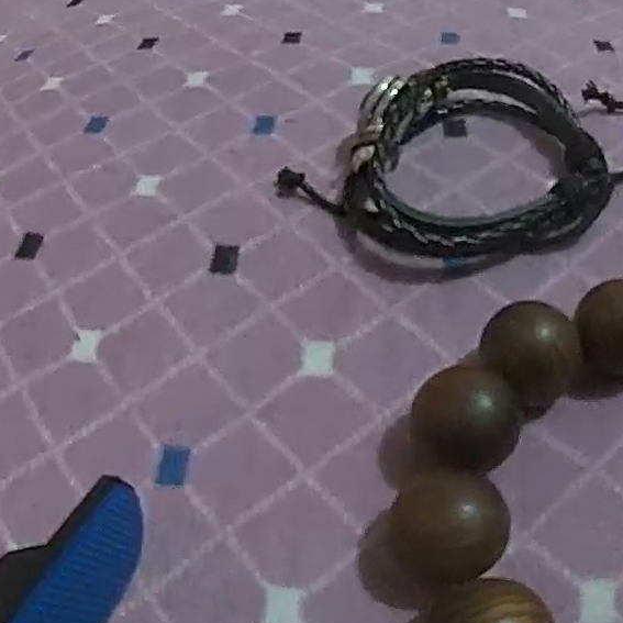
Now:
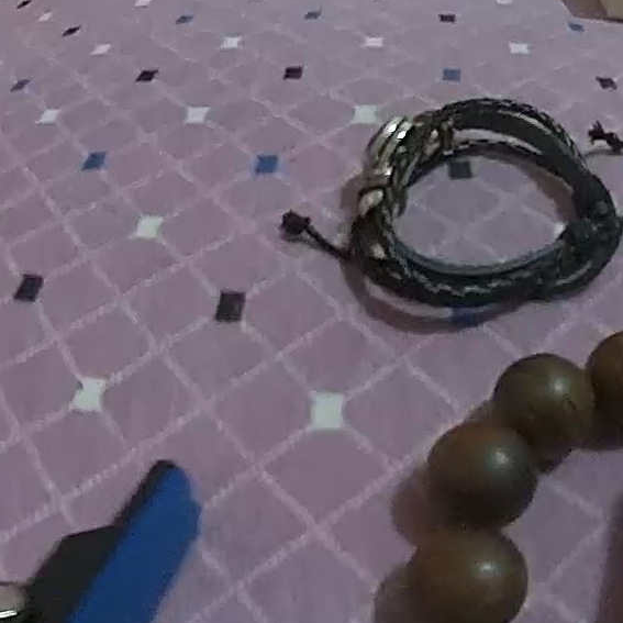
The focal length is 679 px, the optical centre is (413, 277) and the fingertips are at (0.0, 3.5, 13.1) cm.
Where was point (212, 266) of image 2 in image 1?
[209, 222]
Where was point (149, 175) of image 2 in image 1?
[150, 137]
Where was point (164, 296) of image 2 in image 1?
[161, 251]
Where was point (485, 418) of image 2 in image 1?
[470, 362]
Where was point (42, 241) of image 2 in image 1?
[44, 201]
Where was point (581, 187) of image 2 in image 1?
[574, 144]
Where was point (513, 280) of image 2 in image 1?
[503, 231]
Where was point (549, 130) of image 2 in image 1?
[543, 89]
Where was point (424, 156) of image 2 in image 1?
[418, 114]
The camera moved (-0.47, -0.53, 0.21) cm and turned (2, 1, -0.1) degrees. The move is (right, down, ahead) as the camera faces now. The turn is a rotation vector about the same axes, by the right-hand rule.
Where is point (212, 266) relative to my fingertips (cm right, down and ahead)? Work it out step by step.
Same point in image 1: (209, 222)
Lens distortion: small
Corrected for the turn = (209, 222) rotated by (-2, -1, 0.1) degrees = (197, 245)
Disparity in y = 245 - 266 = -21 px
Pixels from centre = 245 - 277 = -32 px
Depth = (focal length · move down - pixels from centre · move ahead) / disparity = (679 · (-0.53) - (-32) · 0.21) / (-21) = (-359.87 - (-6.72)) / (-21) = -353.15 / (-21) = 16.8 cm
Right of the camera = (x - centre x) · depth / focal length = (212 - 413) · 16.8 / 679 = -5.0 cm
Down from the camera = (y - centre y) · depth / focal length = (266 - 277) · 16.8 / 679 = -0.3 cm
Offset = (right, down, depth) - fingertips = (-5.0, -0.3, 16.8) - (0.0, 3.5, 13.1) = (-5.0, -3.8, 3.7) cm
Between the fingers? no
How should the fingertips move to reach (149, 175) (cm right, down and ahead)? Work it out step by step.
Same point in image 1: (150, 137)
Lens distortion: too large to triangulate
Depth ≈ 18.1 cm
Right of the camera ≈ -7.5 cm
Down from the camera ≈ -2.9 cm
Offset = (right, down, depth) - fingertips = (-7.5, -2.9, 18.1) - (0.0, 3.5, 13.1) = (-7.5, -6.4, 5.0) cm
Between the fingers? no
